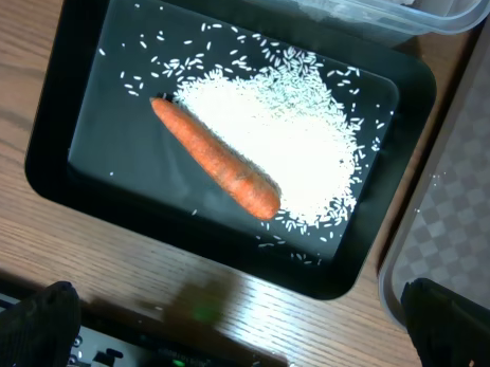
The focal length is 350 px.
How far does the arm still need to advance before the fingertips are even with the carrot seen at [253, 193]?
Roughly 0.164 m
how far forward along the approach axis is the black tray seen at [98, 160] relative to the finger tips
Roughly 0.206 m
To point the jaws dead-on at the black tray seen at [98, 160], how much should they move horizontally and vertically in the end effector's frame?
Left by 0.122 m, down by 0.047 m
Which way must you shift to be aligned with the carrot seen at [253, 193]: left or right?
Right
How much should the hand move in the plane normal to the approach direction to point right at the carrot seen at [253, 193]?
Right by 0.012 m, down by 0.056 m
